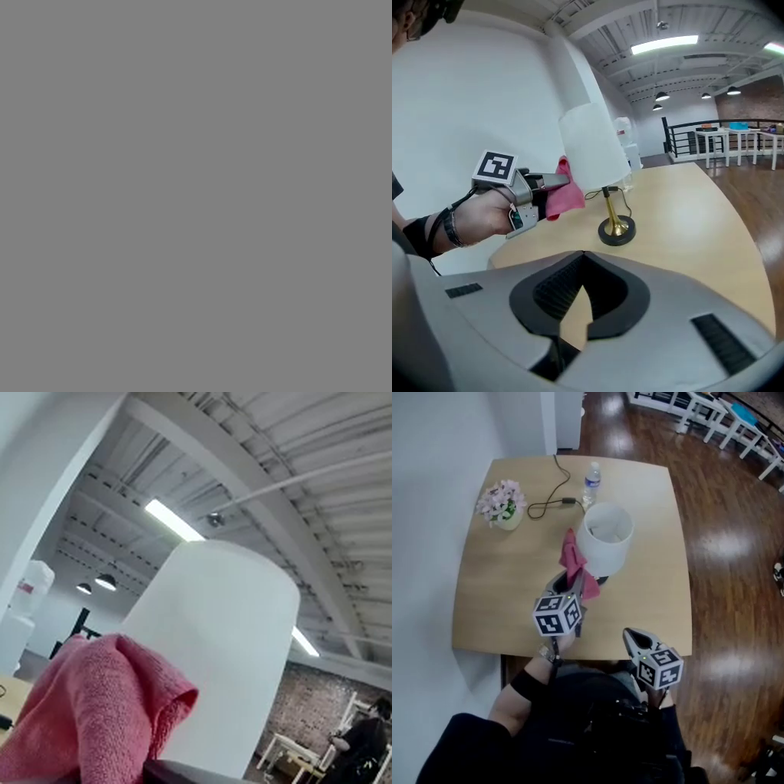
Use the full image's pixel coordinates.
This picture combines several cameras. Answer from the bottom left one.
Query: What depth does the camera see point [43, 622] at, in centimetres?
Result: Approximately 405.6 cm.
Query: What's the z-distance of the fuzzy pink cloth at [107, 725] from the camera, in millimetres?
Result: Approximately 82 mm.
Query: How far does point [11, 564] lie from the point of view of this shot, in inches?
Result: Approximately 33.1 in.
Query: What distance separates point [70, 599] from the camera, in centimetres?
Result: Approximately 443.4 cm.
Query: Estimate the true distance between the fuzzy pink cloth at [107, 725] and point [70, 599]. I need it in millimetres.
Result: Approximately 5072 mm.
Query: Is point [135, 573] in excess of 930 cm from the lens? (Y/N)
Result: N.
